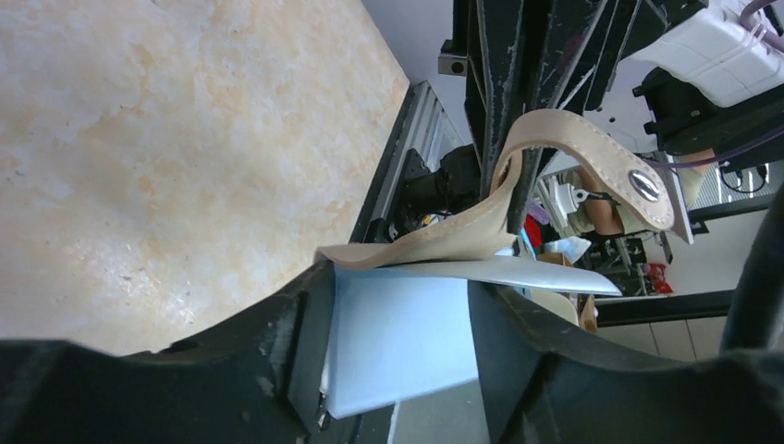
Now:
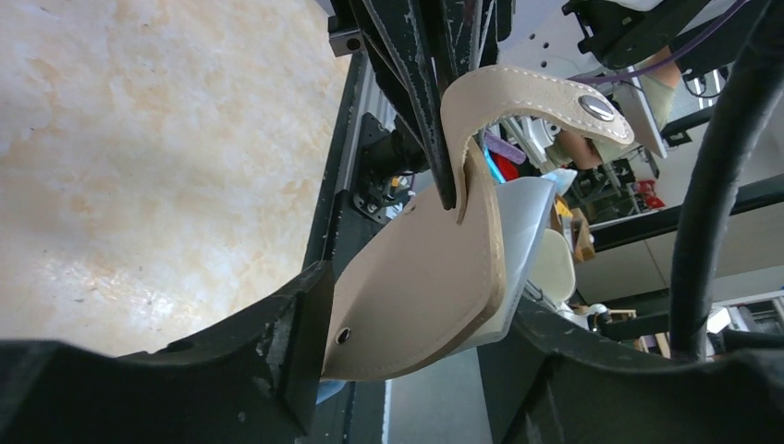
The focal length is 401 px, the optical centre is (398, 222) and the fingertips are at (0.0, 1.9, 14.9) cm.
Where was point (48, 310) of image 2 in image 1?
[97, 282]
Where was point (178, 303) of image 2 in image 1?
[214, 300]
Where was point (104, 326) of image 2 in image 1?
[143, 309]
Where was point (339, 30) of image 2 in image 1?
[450, 51]
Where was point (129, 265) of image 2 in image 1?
[178, 253]
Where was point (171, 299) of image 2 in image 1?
[208, 294]
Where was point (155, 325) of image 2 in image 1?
[189, 316]
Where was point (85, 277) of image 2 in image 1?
[136, 256]
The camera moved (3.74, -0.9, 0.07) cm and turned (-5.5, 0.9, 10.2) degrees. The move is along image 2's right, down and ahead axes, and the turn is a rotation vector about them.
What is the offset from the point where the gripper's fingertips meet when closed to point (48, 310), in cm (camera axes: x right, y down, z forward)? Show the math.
Same point in image 1: (97, 282)
Lens distortion: small
With the camera's turn undone = (97, 282) rotated by (5.5, -0.9, -10.2) degrees = (104, 296)
Parallax in x = 104 − 48 = 56 px
Pixels from centre = 104 − 398 = -294 px
Depth = (focal length × move right − pixels from centre × move ahead) / parallax = (401 × 3.74 − (-294) × 0.07) / 56 = (1499.74 − (-20.58)) / 56 = 1520.32 / 56 = 27.1 cm
Right of the camera ≈ -24.0 cm
Down from the camera ≈ 6.1 cm
From the fingertips = (right, down, depth) − fingertips = (-24.0, 6.1, 27.1) − (0.0, 1.9, 14.9) = (-24.0, 4.2, 12.2) cm
Would closing now pinch that exact spot? no
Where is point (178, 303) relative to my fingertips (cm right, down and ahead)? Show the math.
Same point in image 1: (214, 300)
Lens distortion: small
With the camera's turn undone = (214, 300) rotated by (5.5, -0.9, -10.2) degrees = (223, 293)
Parallax in x = 223 − 178 = 45 px
Pixels from centre = 223 − 398 = -175 px
Depth = (focal length × move right − pixels from centre × move ahead) / parallax = (401 × 3.74 − (-175) × 0.07) / 45 = (1499.74 − (-12.25)) / 45 = 1511.99 / 45 = 33.6 cm
Right of the camera ≈ -18.6 cm
Down from the camera ≈ 6.9 cm
From the fingertips = (right, down, depth) − fingertips = (-18.6, 6.9, 33.6) − (0.0, 1.9, 14.9) = (-18.6, 5.0, 18.7) cm
Would closing now pinch that exact spot? no
